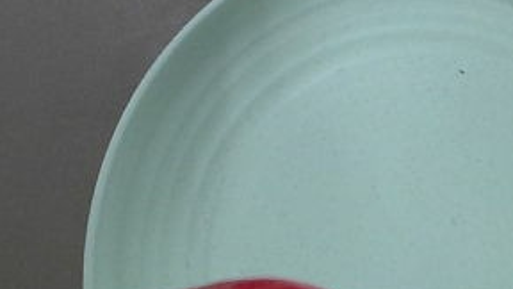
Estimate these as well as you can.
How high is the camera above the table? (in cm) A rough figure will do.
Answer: 29 centimetres
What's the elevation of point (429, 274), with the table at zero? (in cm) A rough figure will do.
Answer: 0 centimetres
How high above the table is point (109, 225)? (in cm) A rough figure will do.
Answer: 3 centimetres
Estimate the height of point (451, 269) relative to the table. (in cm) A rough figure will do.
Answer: 0 centimetres
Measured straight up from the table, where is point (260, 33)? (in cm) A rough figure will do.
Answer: 2 centimetres
